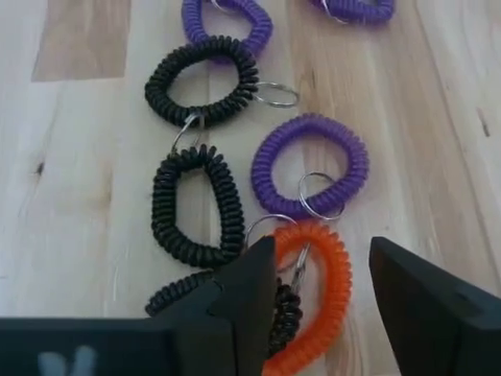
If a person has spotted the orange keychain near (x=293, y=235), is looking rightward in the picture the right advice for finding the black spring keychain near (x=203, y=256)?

no

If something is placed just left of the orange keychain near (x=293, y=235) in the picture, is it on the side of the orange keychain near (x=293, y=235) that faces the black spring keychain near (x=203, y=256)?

yes

